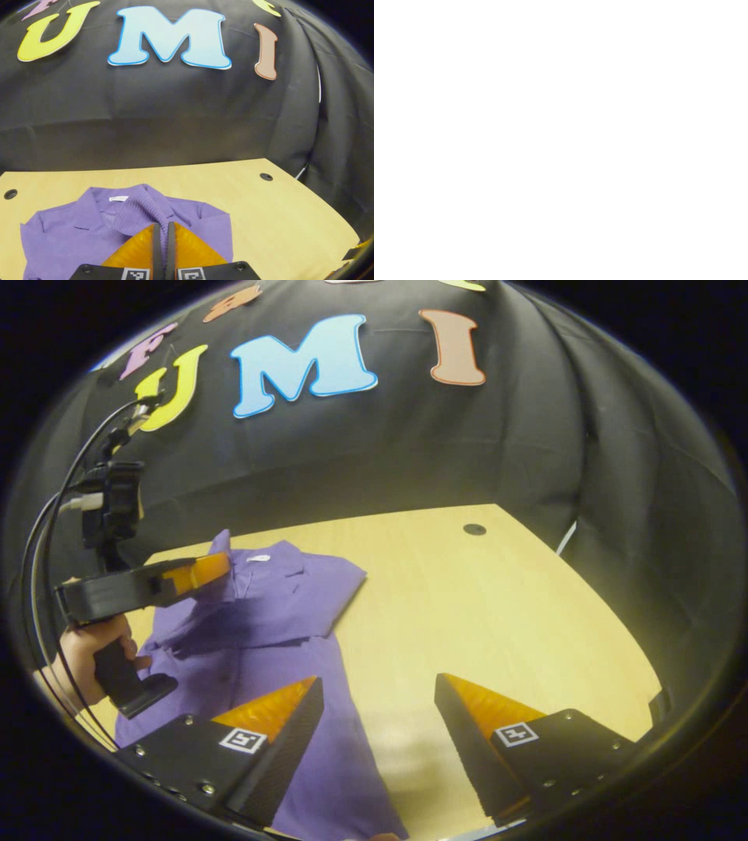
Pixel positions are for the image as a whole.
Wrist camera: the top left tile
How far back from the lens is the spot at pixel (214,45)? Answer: 464 mm.
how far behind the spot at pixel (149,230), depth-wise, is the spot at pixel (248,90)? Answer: 451 mm.
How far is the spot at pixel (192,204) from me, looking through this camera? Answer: 377 mm.
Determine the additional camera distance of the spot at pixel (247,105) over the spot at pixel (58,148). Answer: 150 mm.
